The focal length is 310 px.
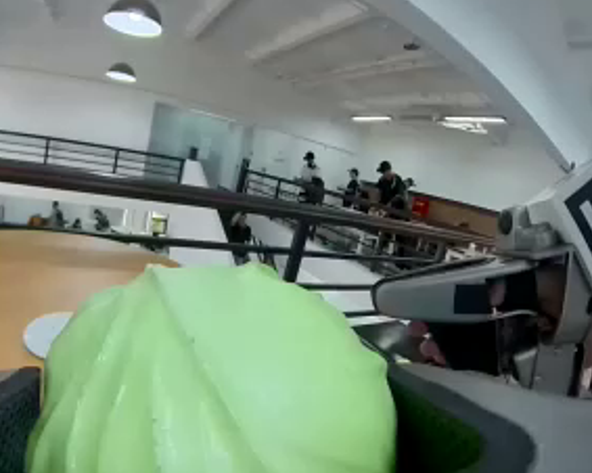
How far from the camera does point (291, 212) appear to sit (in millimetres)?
1455

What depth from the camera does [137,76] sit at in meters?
5.47

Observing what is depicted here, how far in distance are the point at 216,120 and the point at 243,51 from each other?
1.70 metres

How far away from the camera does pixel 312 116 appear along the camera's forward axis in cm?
794.7

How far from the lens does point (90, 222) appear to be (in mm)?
5557

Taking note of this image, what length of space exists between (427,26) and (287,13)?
391.8 cm

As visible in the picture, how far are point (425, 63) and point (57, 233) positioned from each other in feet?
19.23

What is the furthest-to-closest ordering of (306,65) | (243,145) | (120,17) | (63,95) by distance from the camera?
(243,145) → (306,65) → (63,95) → (120,17)

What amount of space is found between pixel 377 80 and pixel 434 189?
2.67m

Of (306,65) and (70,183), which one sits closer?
(70,183)

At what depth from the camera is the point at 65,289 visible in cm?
60.7

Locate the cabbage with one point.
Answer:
[216,440]

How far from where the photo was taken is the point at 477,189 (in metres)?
6.47

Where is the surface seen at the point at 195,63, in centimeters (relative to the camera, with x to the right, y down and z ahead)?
(-203.9, -378.6, 602.5)

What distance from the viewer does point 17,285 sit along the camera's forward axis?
1.766ft

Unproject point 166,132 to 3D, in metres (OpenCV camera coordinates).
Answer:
(-2.748, -2.272, 6.200)

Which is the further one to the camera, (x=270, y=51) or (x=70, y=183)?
(x=270, y=51)

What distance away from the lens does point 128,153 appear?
5.92 meters
